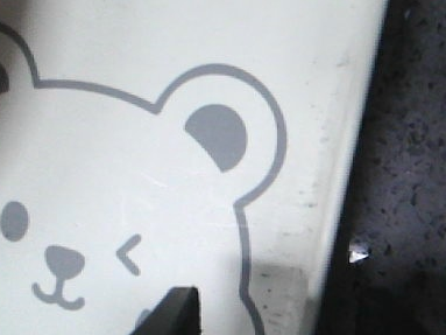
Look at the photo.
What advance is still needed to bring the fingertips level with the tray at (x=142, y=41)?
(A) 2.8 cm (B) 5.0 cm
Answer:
B
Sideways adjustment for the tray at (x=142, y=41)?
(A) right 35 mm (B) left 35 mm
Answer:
B
